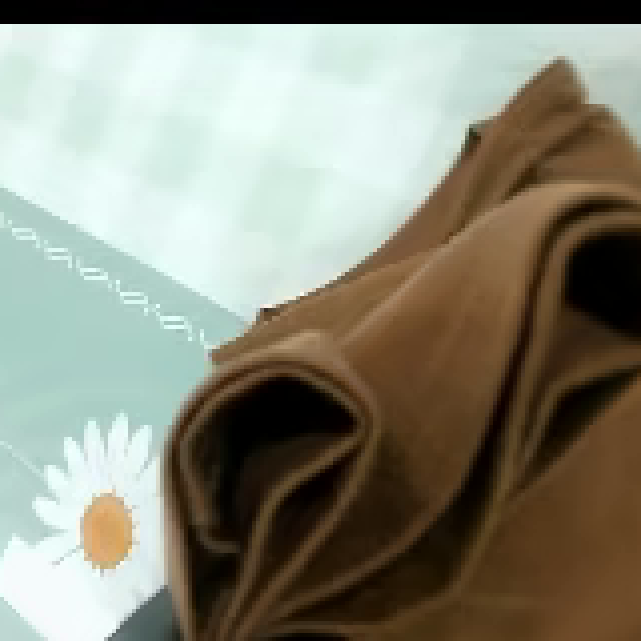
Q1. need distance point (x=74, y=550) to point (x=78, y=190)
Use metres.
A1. 0.214

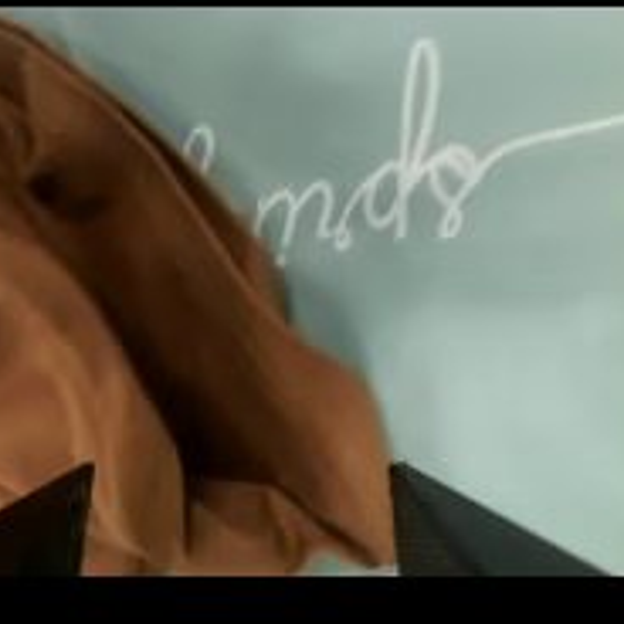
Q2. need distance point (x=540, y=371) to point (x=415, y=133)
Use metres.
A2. 0.066

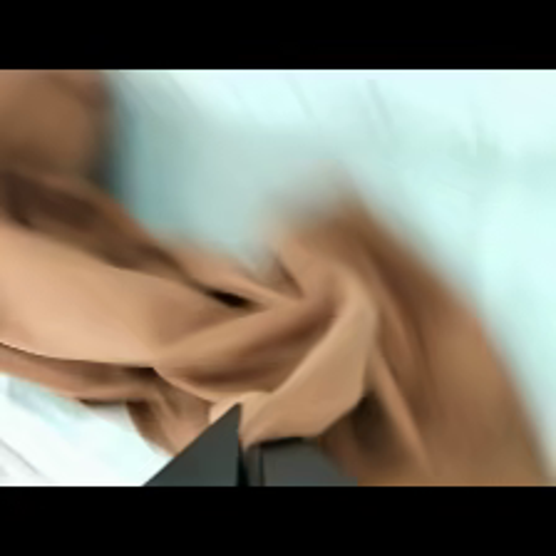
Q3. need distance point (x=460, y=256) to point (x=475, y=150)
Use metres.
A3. 0.039

